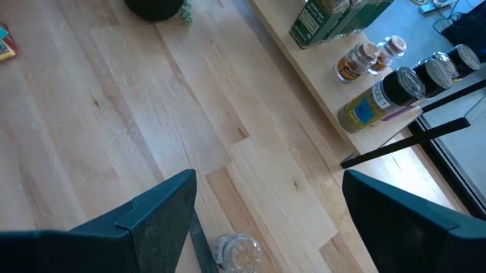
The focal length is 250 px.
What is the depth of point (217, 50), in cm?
39.2
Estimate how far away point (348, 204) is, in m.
0.10
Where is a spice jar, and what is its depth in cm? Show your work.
Position in the image: (353, 64)
Opposite edges: (348, 52), (364, 71)
Span in pixels = √((364 - 348)² + (71 - 52)²) = 25 px
True span ≈ 3.8 cm
Depth = focal length × true span / span in pixels = 250 × 3.8 / 25 = 38.0 cm
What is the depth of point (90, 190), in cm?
26.3
